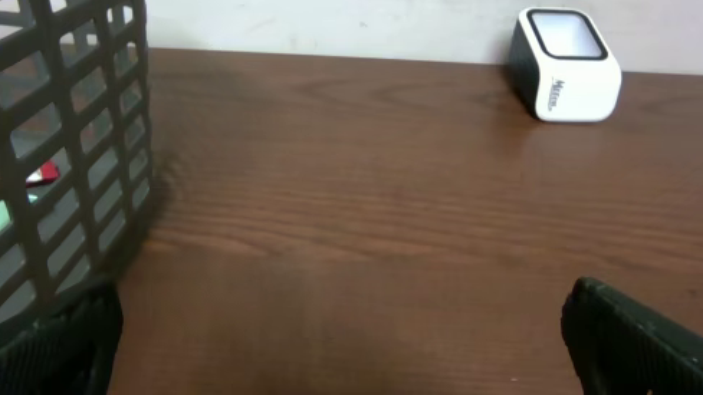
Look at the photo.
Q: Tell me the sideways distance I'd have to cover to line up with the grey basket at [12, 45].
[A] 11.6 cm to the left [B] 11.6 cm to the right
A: A
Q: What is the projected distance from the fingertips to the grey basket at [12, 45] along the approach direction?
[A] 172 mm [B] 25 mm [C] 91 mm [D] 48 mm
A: C
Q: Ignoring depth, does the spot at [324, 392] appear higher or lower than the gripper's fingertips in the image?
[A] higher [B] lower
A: B
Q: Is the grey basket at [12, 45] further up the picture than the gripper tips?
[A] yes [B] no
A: A
